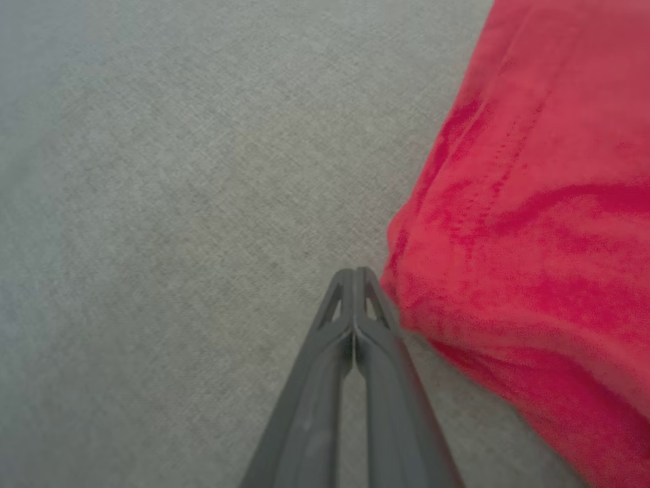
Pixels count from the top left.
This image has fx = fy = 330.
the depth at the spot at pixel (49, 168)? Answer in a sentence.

The distance between the lens and the spot at pixel (49, 168) is 18.7 centimeters.

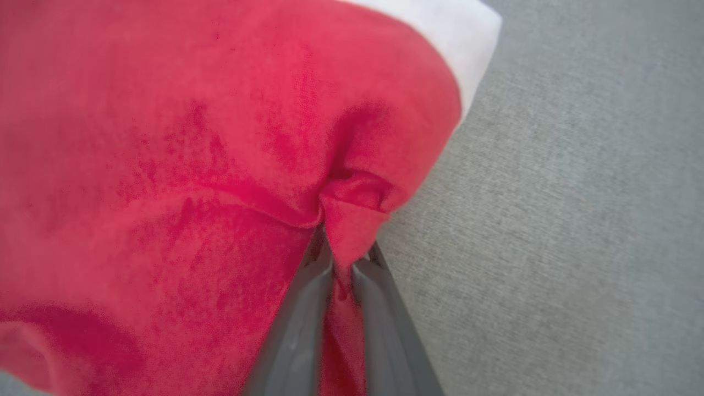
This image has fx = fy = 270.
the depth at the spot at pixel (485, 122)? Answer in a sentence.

The distance between the lens and the spot at pixel (485, 122) is 11.8 centimeters.

